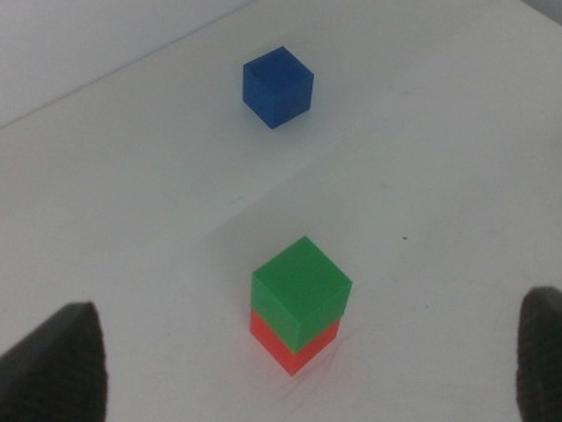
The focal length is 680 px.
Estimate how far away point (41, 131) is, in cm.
69.3
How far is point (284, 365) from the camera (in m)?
0.540
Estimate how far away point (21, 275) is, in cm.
59.4
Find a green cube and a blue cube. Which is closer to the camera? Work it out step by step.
Green cube: pixel (301, 286), depth ≈ 48.2 cm
Blue cube: pixel (278, 77), depth ≈ 68.6 cm
Depths: 48.2 < 68.6
Answer: green cube
